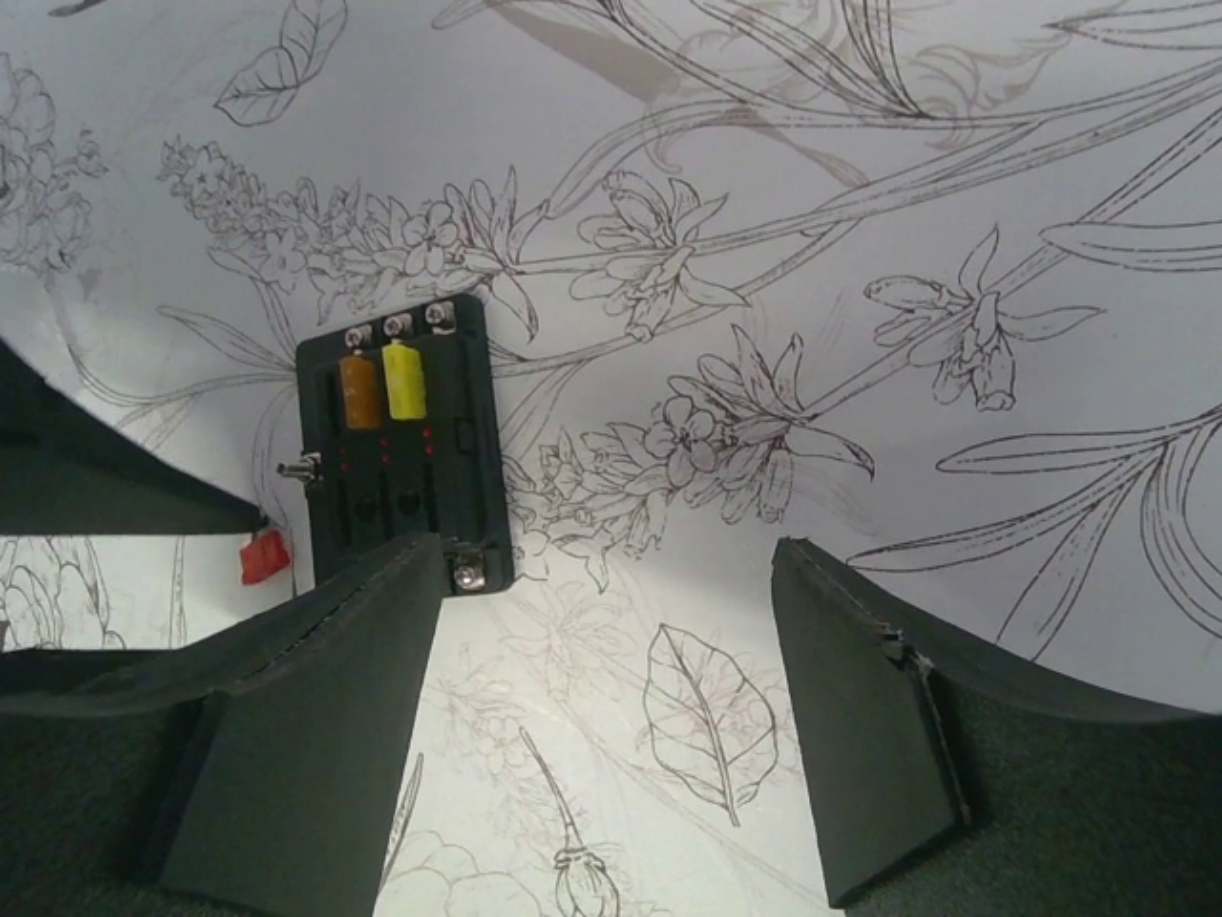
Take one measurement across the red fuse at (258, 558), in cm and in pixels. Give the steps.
Real span ≈ 1.5 cm
Edges: (243, 566), (286, 545)
Span in the image = √((286 - 243)² + (566 - 545)²) = 48 px
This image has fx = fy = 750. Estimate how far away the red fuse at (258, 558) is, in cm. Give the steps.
Distance = focal length × real span / span in the image = 750 × 1.5 / 48 = 23.4 cm
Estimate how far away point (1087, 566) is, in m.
0.154
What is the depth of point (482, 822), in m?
0.213
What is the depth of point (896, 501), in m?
0.170
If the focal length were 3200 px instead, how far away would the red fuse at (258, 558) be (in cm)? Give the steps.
Distance = focal length × real span / span in the image = 3200 × 1.5 / 48 = 100.0 cm
